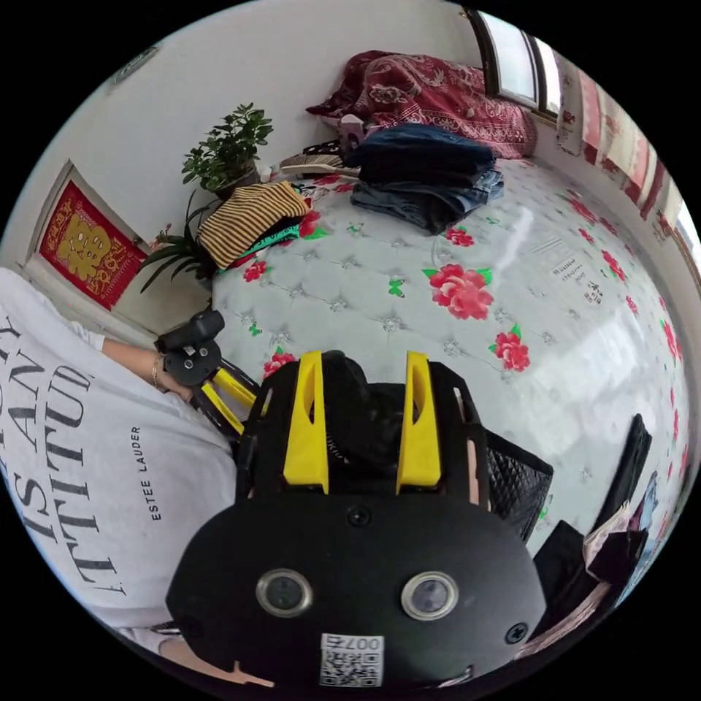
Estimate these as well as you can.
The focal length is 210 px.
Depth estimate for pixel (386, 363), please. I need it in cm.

I'd say 35.3cm.

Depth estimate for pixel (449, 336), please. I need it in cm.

I'd say 34.8cm.

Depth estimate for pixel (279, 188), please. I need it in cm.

I'd say 45.5cm.

